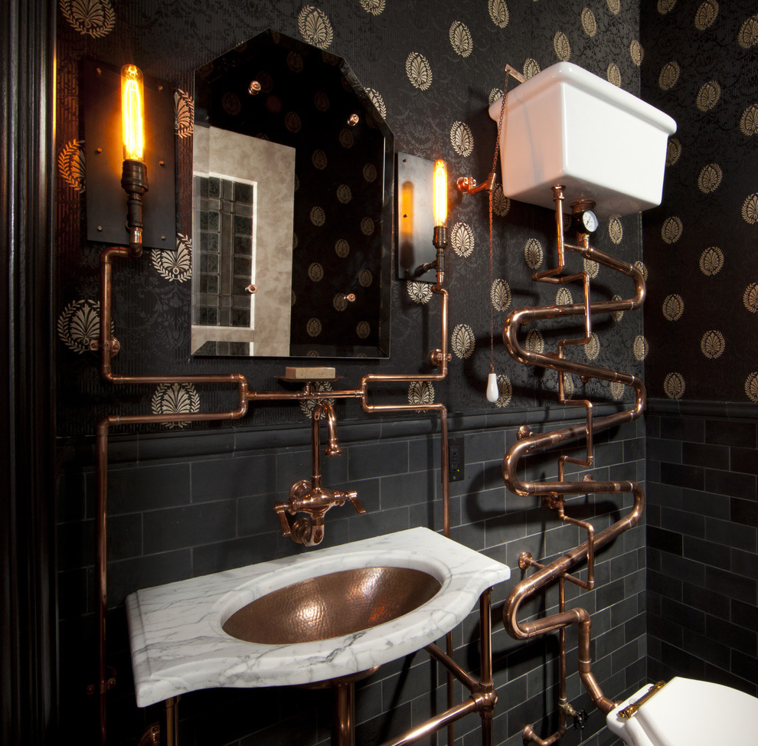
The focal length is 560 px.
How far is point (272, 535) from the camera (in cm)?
121.7
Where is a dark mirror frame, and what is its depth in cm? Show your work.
Position in the image: (321, 195)
Edges: (279, 34), (337, 356)
Span in pixels = √((337 - 279)² + (356 - 34)²) = 327 px
Physical span ≈ 74.8 cm
Depth = focal length × physical span / span in pixels = 560 × 74.8 / 327 = 128.1 cm
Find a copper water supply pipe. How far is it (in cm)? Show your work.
Position in the image: (560, 484)
Edges: (557, 741), (560, 189)
Span in pixels = √((560 - 557)² + (741 - 189)²) = 552 px
Physical span ≈ 151.0 cm
Depth = focal length × physical span / span in pixels = 560 × 151.0 / 552 = 153.2 cm
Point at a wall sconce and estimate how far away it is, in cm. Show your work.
Position in the image: (128, 158)
Edges: (117, 69), (137, 254)
Span in pixels = √((137 - 117)² + (254 - 69)²) = 186 px
Physical span ≈ 34.9 cm
Depth = focal length × physical span / span in pixels = 560 × 34.9 / 186 = 105.1 cm
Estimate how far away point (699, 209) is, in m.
1.793
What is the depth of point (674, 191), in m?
1.873
